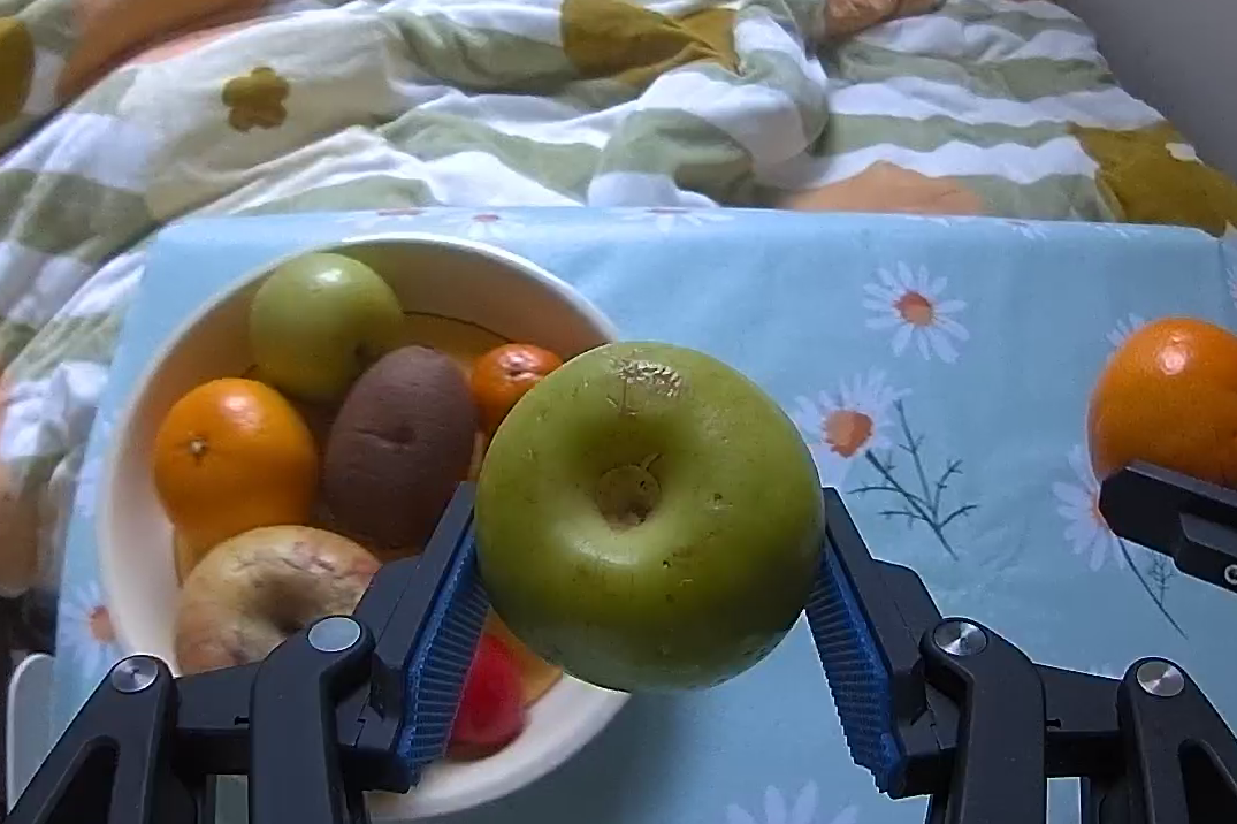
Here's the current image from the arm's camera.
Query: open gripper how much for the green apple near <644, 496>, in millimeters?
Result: Roughly 47 mm
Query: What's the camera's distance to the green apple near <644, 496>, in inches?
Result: Roughly 3.5 in
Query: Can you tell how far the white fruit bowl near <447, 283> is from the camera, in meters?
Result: Roughly 0.260 m
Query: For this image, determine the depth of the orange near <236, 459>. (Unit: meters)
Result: Roughly 0.181 m
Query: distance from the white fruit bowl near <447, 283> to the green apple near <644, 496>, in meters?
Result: Roughly 0.191 m
